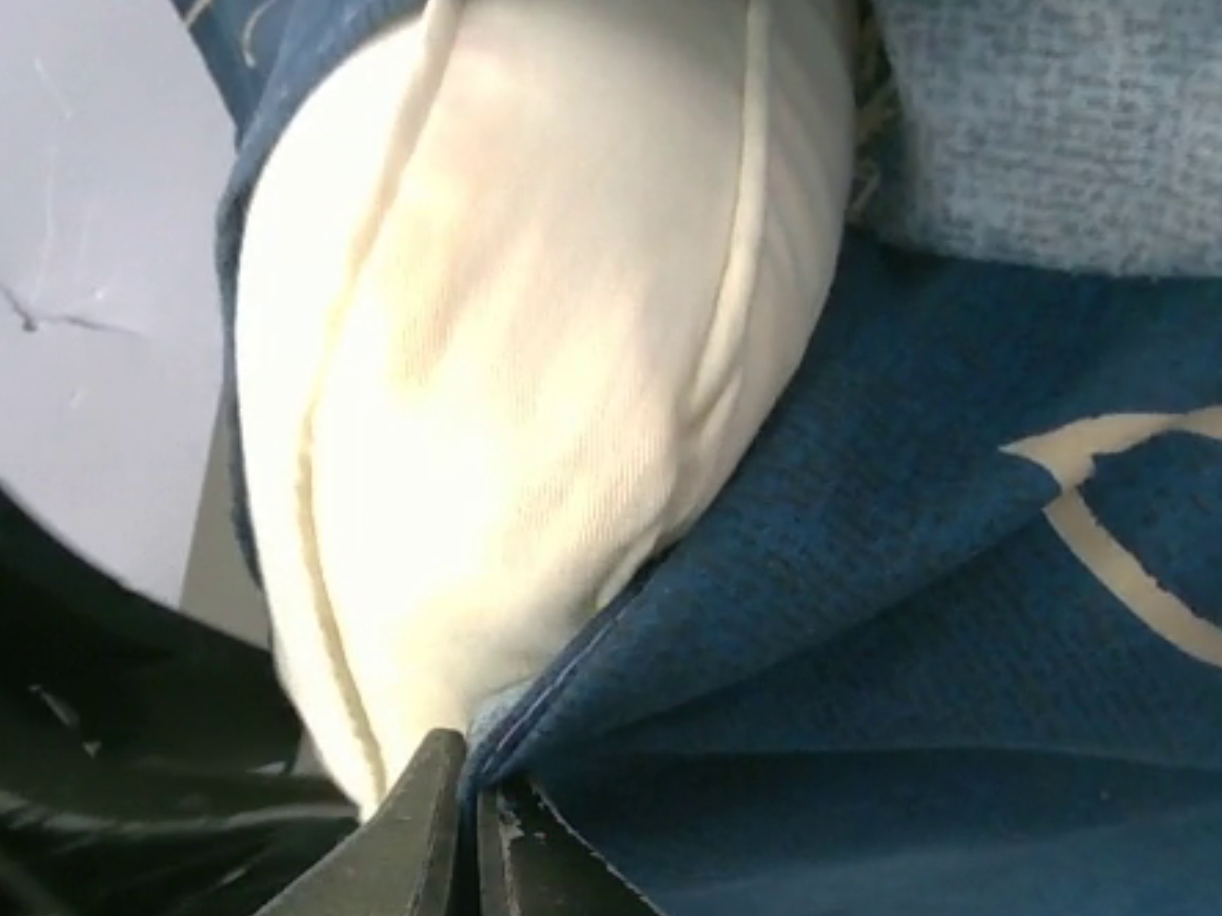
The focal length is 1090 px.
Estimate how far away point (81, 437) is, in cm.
75.7
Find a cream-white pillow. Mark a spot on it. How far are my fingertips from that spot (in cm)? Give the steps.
Where the fingertips would meet: at (472, 752), depth ≈ 14.9 cm
Cream-white pillow: at (544, 230), depth ≈ 13.2 cm
Ahead = object depth - fingertip depth = 13.2 - 14.9 = -1.7 cm
Right of the fingertips ≈ 0.9 cm
Down from the fingertips ≈ -6.6 cm
Straight-line distance = √(ahead² + right² + down²) = √((-1.7)² + 0.9² + (-6.6)²) = 6.9 cm
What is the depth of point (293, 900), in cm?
8.8
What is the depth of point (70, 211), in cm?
70.3
